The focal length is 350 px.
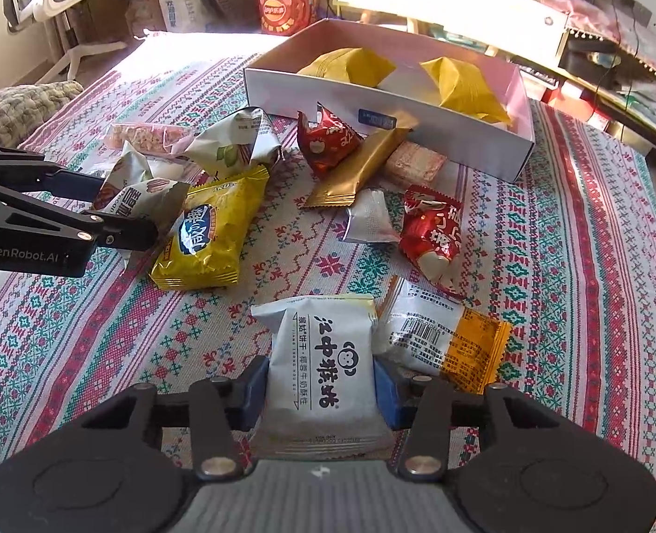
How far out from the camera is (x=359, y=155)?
223mm

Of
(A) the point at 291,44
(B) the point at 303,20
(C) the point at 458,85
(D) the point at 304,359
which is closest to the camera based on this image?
(D) the point at 304,359

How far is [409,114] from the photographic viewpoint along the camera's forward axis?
23.8cm

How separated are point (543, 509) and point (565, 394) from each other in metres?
0.16

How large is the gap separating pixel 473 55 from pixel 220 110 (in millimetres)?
288

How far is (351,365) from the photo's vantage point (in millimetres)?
128

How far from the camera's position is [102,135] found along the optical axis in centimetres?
28.6

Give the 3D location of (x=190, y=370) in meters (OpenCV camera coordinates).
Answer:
(-0.069, 0.051, 0.158)

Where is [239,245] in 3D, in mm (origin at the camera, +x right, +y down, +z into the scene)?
(-47, -12, 180)

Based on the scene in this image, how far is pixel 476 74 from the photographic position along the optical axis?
26.7 centimetres

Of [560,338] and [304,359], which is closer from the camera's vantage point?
[304,359]

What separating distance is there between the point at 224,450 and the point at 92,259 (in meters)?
0.20

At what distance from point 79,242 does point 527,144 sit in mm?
277

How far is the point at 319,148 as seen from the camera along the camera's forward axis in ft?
0.72

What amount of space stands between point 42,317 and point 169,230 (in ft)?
0.38

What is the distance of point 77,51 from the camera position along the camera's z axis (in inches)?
42.41

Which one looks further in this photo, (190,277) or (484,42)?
(484,42)

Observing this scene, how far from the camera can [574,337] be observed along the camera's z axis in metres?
0.17

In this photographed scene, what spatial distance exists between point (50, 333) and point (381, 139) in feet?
0.85

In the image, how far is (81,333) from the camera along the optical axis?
0.17 metres

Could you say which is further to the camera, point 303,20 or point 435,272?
point 303,20

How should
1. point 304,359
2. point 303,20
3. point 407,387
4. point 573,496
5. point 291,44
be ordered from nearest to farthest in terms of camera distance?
point 573,496, point 407,387, point 304,359, point 291,44, point 303,20

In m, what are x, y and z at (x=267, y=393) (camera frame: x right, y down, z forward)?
(-0.022, 0.047, 0.120)
